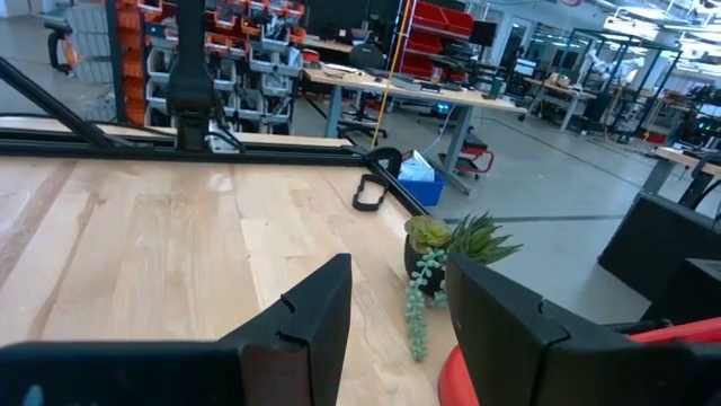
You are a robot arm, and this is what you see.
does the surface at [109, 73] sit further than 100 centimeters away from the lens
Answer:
yes
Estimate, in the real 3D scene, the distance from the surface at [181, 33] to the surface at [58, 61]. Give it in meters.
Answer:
3.931 meters
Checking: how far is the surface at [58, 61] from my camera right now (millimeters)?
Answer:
3367 millimeters
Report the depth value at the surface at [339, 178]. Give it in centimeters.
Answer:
73.1 centimeters
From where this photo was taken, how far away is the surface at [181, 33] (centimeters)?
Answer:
57.0 centimeters
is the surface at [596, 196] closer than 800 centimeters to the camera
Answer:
yes
